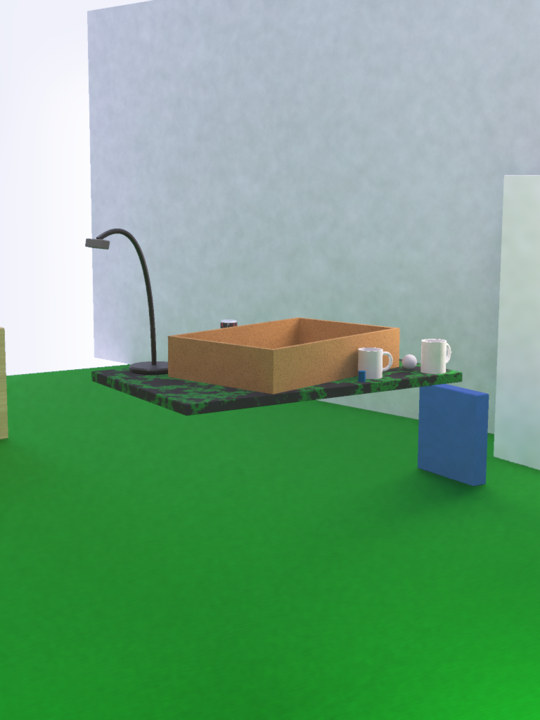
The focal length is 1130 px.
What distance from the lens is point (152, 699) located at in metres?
2.93

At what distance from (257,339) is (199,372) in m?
0.40

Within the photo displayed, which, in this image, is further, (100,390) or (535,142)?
(100,390)

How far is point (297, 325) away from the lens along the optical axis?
12.142 feet

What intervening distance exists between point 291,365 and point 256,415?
11.012ft

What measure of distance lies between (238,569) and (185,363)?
984 millimetres

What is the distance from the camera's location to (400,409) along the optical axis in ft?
21.10

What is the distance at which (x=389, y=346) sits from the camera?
135.20 inches

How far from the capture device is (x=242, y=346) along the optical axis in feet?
10.13

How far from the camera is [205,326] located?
7532 millimetres

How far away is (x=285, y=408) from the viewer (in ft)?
21.79

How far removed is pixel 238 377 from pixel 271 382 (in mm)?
119

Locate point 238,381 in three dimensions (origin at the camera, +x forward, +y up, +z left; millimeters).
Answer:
(3114, -59, 88)

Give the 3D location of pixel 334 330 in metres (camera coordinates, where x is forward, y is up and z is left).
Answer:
(3.616, 0.093, -0.206)

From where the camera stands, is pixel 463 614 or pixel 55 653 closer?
pixel 55 653

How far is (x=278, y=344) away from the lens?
3.64 metres

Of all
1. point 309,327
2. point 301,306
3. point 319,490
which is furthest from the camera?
point 301,306
